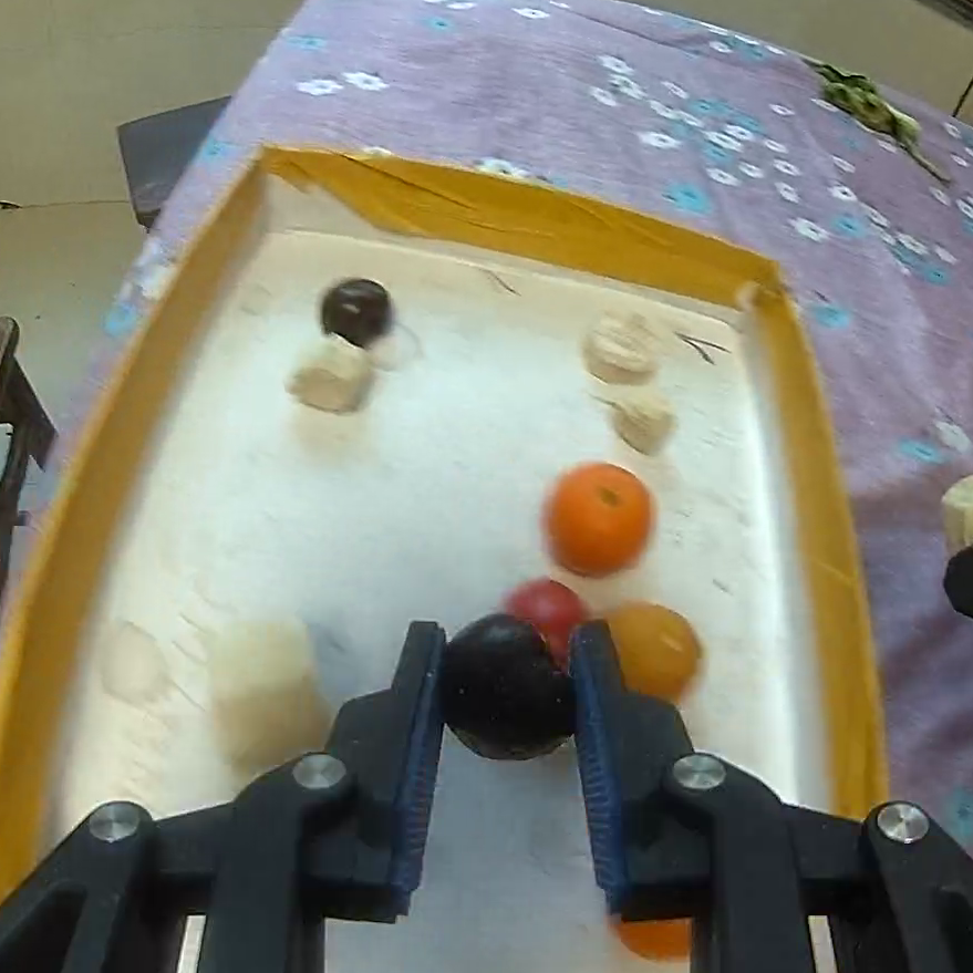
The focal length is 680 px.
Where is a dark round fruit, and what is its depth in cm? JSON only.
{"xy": [358, 309], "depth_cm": 23.5}
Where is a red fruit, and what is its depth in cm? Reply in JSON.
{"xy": [548, 603], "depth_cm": 18.3}
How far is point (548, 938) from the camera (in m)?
0.15
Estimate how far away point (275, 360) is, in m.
0.24
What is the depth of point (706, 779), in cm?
7.3
